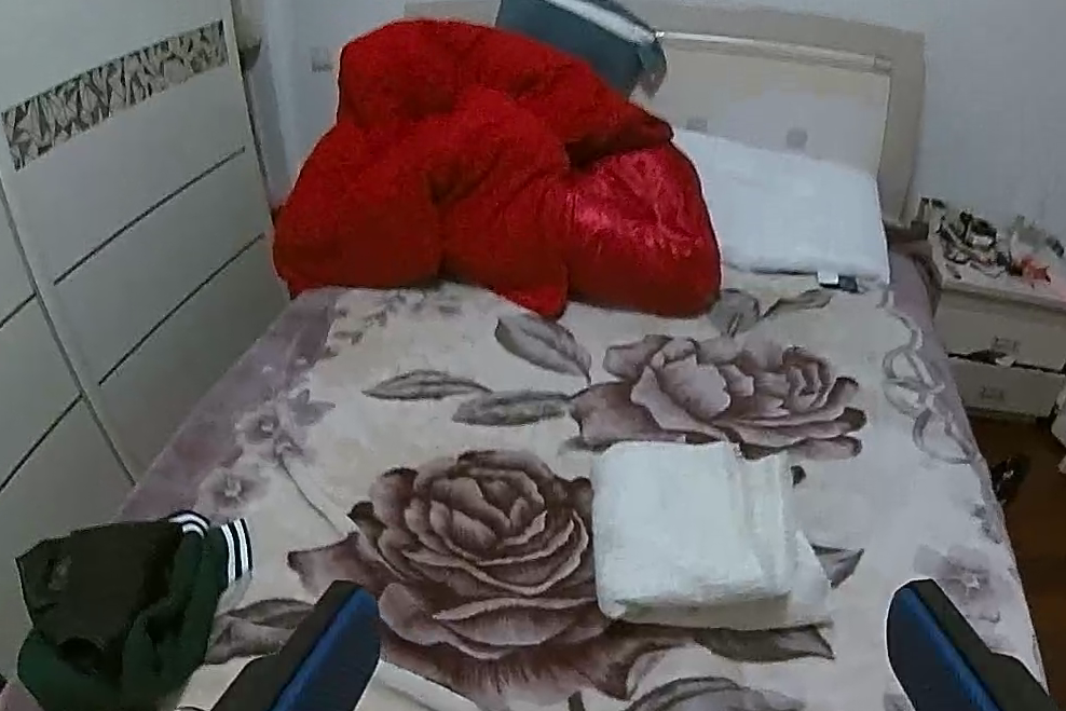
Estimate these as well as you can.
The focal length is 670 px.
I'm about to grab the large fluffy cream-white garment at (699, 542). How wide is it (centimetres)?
Maybe 25.3cm.

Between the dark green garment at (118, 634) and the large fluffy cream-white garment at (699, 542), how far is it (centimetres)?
About 71.1cm apart.

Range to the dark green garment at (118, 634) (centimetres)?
58.3cm from the camera.

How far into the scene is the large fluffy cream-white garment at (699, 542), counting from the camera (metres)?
Somewhere near 0.761m.

